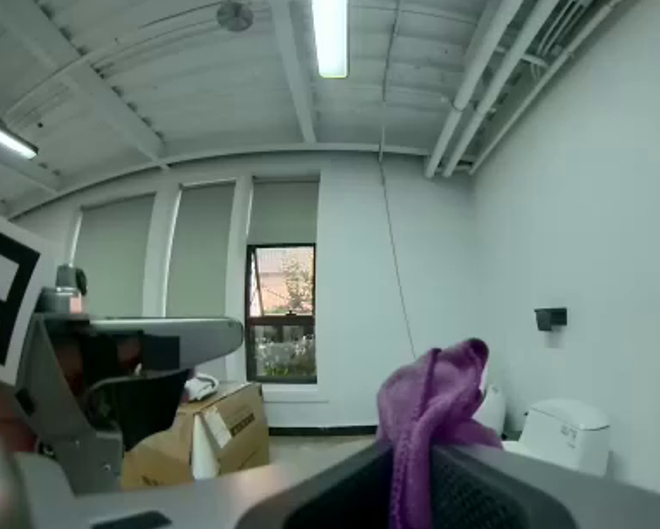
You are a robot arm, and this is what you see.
What depth would a depth sensor at the camera report for the point at 336,324, in m?
Answer: About 2.31 m
How far away from the viewer does the point at 374,155 sit, in m?
Answer: About 2.66 m
Is the point at 407,435 at a shallower depth than the point at 495,281? True or false?
Answer: True
Depth estimate for the point at 467,223, please. Use m.
Answer: About 2.36 m
What is the true 3D distance from the point at 548,455 to the point at 495,281, in m?
Answer: About 1.50 m
